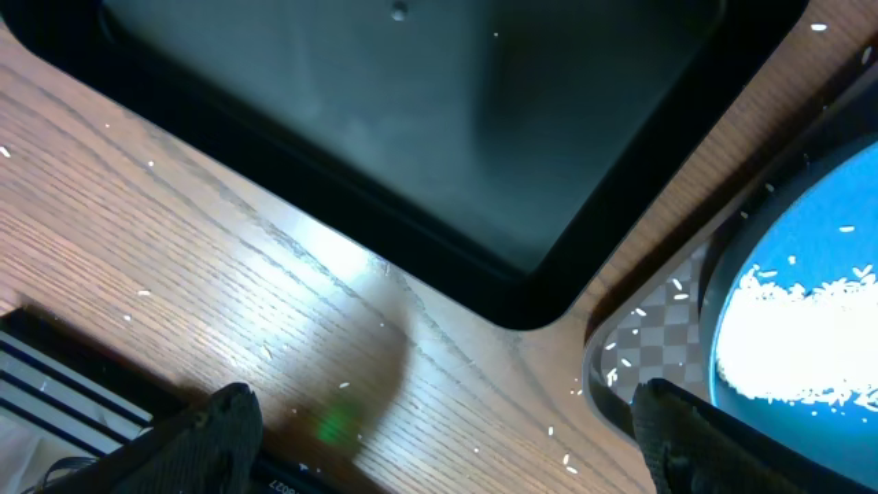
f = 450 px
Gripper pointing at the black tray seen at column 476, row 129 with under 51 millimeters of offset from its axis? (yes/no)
yes

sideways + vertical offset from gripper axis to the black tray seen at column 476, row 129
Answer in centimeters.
Move the gripper 1.7 centimeters right and 2.9 centimeters up.

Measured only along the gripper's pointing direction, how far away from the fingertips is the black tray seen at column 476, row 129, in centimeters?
Estimated 14.8 centimeters.

